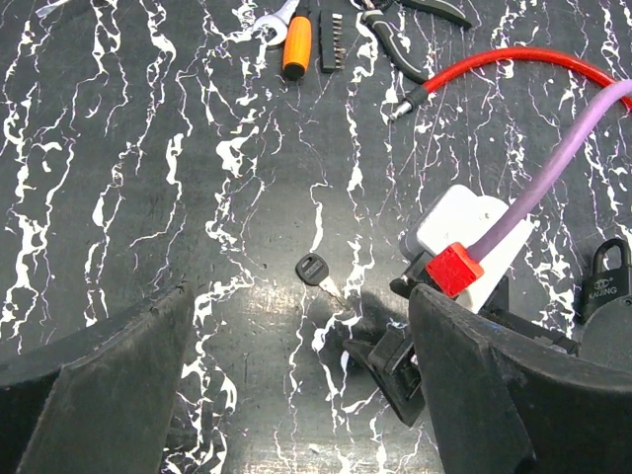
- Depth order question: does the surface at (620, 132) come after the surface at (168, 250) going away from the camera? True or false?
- True.
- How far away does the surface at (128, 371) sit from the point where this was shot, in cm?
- Close to 9.5 cm.
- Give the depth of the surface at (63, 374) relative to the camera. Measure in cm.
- About 7.0 cm from the camera.
